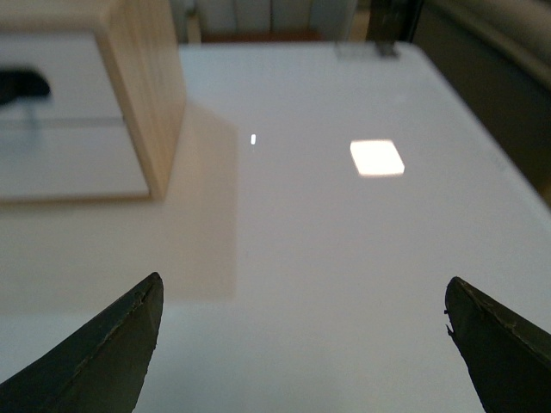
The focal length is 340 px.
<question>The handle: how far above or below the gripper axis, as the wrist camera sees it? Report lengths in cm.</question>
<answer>Up: 1.9cm</answer>
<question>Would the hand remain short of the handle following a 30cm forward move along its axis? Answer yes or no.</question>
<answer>No</answer>
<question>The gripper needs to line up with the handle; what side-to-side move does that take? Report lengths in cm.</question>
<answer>Left: 23.1cm</answer>
